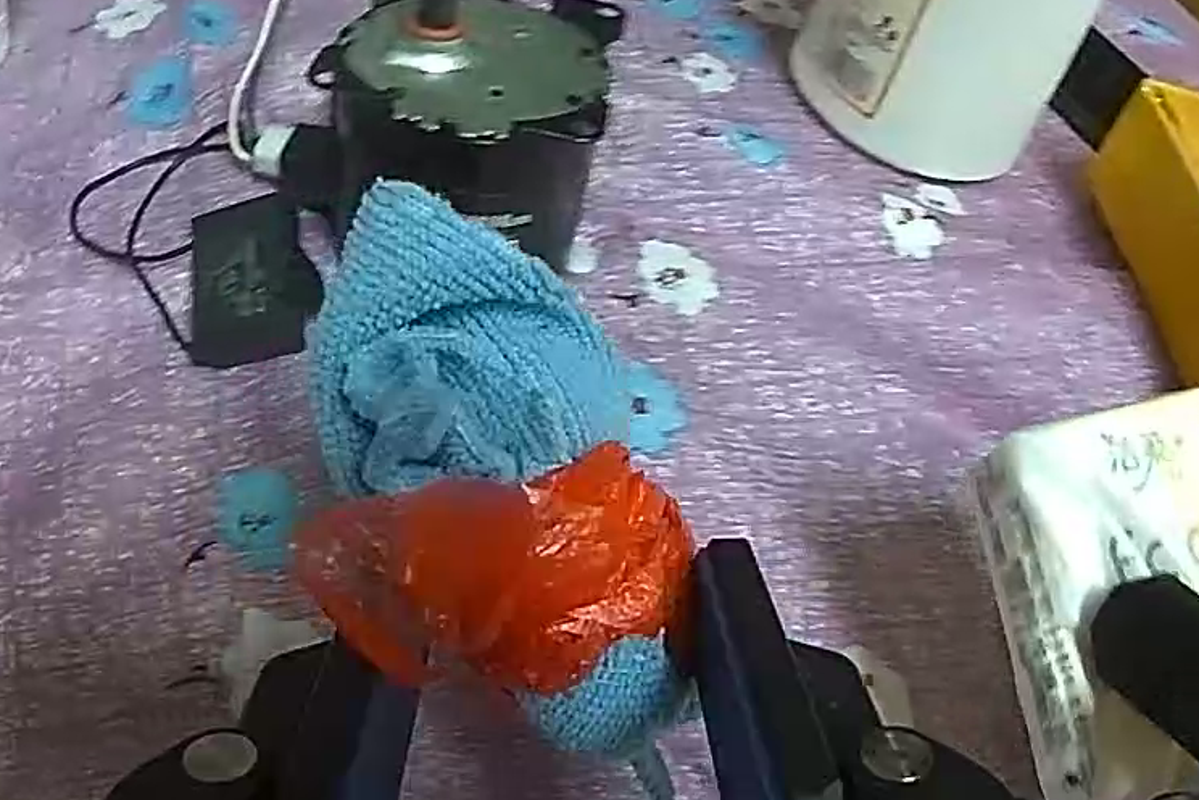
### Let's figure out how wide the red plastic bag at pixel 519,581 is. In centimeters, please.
Best guess: 2.3cm.

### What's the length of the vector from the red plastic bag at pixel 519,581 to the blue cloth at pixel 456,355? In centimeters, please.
It's about 2.5cm.

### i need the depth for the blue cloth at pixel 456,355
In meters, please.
Depth: 0.107m.

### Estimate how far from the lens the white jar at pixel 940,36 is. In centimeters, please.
25.9cm.

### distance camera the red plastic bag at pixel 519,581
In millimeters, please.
I'd say 98mm.

